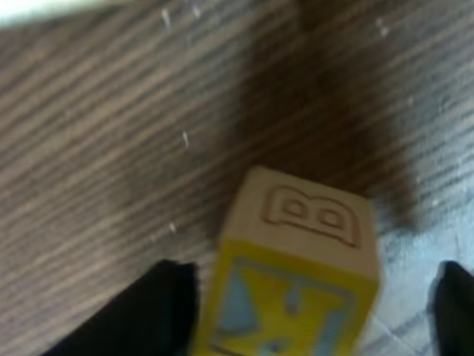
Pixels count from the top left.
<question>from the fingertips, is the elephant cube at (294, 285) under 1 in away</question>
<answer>Yes</answer>
